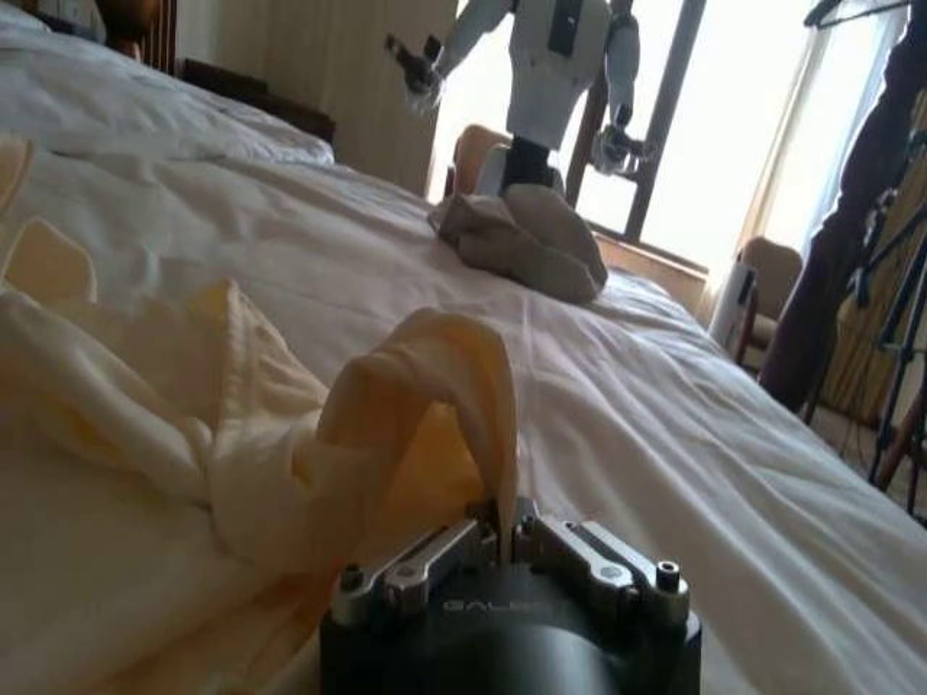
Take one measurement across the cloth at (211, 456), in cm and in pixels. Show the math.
Real size: about 20.5 cm
Endpoints: (13, 456), (513, 456)
Size in the image = 513 - 13 = 500 px
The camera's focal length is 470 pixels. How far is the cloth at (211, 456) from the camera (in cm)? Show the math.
Distance from the camera = focal length * real size / size in the image = 470 * 20.5 / 500 = 19.3 cm
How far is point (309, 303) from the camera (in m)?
0.444
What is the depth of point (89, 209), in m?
0.446
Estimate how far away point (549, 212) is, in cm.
102.2
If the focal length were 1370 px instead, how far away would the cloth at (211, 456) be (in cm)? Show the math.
Distance from the camera = focal length * real size / size in the image = 1370 * 20.5 / 500 = 56.2 cm
